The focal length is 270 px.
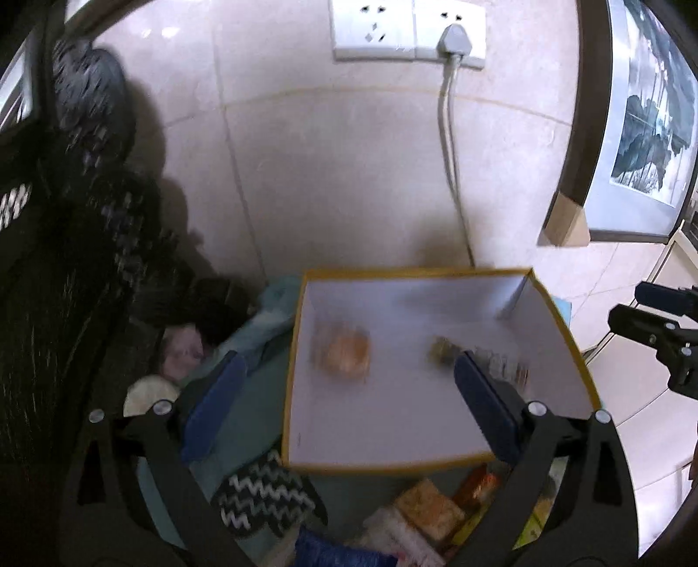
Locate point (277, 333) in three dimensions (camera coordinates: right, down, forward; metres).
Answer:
(-0.095, 0.075, 0.349)

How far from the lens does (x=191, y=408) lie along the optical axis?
6.7 centimetres

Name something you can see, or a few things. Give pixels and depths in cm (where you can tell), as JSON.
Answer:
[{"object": "plugged cable", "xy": [452, 131]}, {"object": "zigzag-patterned mitt", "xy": [262, 493], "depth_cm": 22.6}, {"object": "teal cloth", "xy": [244, 392]}, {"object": "dark patterned bag", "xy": [78, 261]}]

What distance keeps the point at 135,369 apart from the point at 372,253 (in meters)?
0.386

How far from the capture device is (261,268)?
39.8 centimetres

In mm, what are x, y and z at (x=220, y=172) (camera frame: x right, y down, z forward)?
(-157, -131, 288)

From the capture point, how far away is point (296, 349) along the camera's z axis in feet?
0.836

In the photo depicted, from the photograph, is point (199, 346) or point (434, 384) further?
point (199, 346)

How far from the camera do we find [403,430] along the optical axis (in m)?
0.282

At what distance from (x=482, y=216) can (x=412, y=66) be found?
0.231m

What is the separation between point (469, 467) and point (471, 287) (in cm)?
23.7

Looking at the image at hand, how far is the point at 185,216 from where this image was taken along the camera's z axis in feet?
1.062

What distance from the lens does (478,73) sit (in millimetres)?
212

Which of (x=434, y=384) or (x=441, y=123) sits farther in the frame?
(x=434, y=384)

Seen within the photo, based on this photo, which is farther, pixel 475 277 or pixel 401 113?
pixel 475 277

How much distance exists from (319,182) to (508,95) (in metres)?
0.268

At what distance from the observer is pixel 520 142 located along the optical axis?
26.9 centimetres

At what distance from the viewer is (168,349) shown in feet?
1.147
